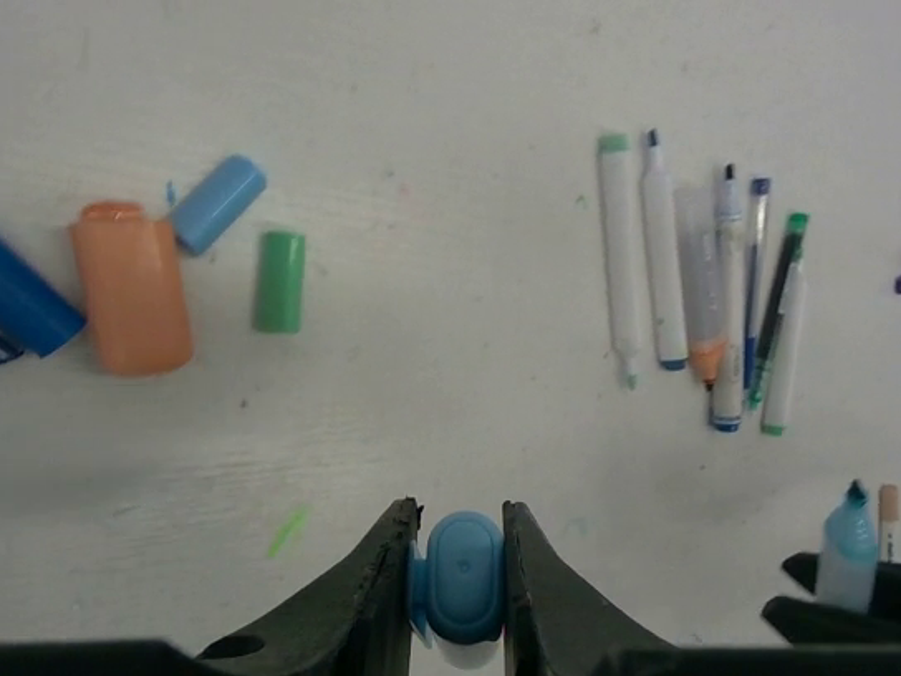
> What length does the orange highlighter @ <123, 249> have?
about 0.05 metres
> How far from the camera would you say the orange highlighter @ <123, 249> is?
about 0.16 metres
